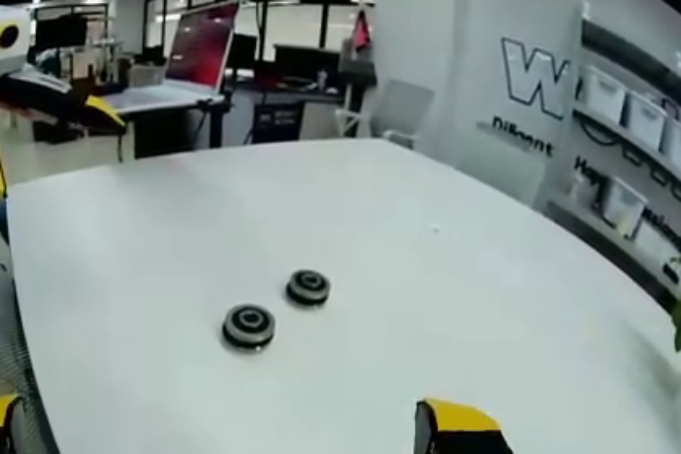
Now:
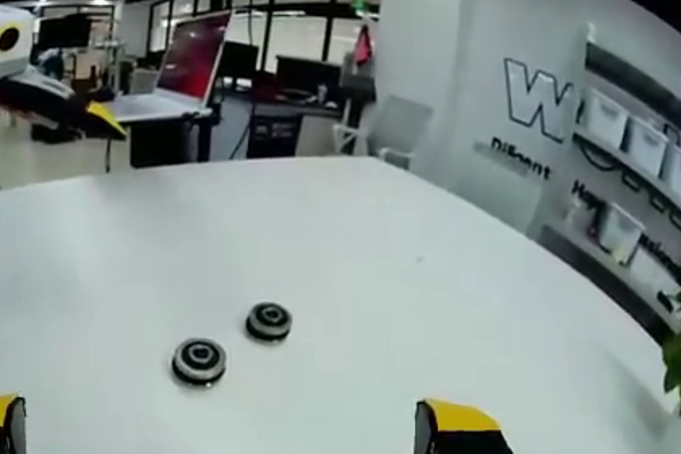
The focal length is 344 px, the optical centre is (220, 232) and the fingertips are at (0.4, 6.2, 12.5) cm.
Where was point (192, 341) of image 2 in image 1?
[240, 307]
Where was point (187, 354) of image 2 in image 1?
[237, 319]
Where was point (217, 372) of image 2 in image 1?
[267, 336]
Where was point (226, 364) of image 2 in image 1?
[274, 328]
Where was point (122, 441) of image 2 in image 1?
[180, 409]
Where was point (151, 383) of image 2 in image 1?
[204, 348]
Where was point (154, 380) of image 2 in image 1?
[207, 344]
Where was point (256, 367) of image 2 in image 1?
[301, 331]
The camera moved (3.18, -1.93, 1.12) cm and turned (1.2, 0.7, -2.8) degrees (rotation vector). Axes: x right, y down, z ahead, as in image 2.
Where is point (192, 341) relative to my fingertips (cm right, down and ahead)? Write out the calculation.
Same point in image 1: (240, 307)
Lens distortion: small
Corrected for the turn = (240, 307) rotated by (-1.2, -0.7, 2.8) degrees = (232, 315)
Parallax in x = 232 - 192 = 40 px
Pixels from centre = 232 - 220 = 12 px
Depth = (focal length * move right - pixels from centre * move ahead) / parallax = (344 * 3.18 - 12 * 1.12) / 40 = (1093.92 - 13.44) / 40 = 1080.48 / 40 = 27.0 cm
Right of the camera ~ -2.3 cm
Down from the camera ~ 8.9 cm
Offset = (right, down, depth) - fingertips = (-2.3, 8.9, 27.0) - (0.4, 6.2, 12.5) = (-2.7, 2.7, 14.5) cm
Between the fingers? no
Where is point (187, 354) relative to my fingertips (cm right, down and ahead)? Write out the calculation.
Same point in image 1: (237, 319)
Lens distortion: small
Corrected for the turn = (237, 319) rotated by (-1.2, -0.7, 2.8) degrees = (228, 327)
Parallax in x = 228 - 187 = 41 px
Pixels from centre = 228 - 220 = 8 px
Depth = (focal length * move right - pixels from centre * move ahead) / parallax = (344 * 3.18 - 8 * 1.12) / 41 = (1093.92 - 8.96) / 41 = 1084.96 / 41 = 26.5 cm
Right of the camera ~ -2.7 cm
Down from the camera ~ 9.9 cm
Offset = (right, down, depth) - fingertips = (-2.7, 9.9, 26.5) - (0.4, 6.2, 12.5) = (-3.1, 3.7, 14.0) cm
Between the fingers? no
